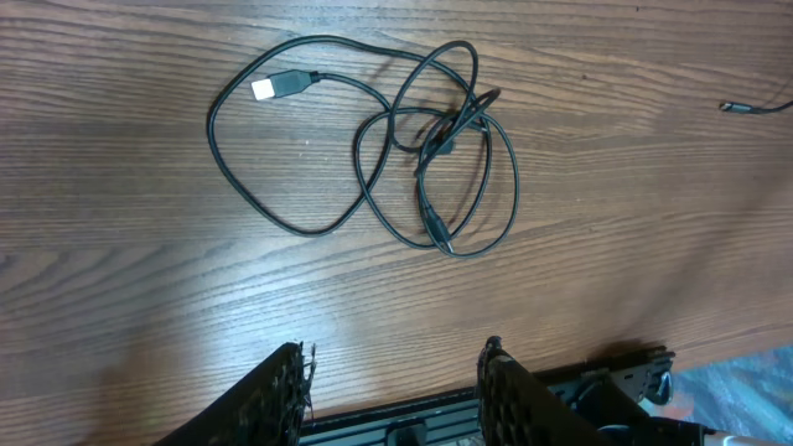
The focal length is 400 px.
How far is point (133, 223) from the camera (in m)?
0.29
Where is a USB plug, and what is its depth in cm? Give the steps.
Pixel: (288, 82)
Endpoints: (254, 91), (318, 75)
Size in pixels = √((318 − 254)² + (91 − 75)²) = 66 px
Actual size ≈ 4.7 cm
Depth = focal length × actual size / size in pixels = 400 × 4.7 / 66 = 28.5 cm
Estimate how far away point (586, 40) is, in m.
0.36
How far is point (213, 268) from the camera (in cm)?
32.5
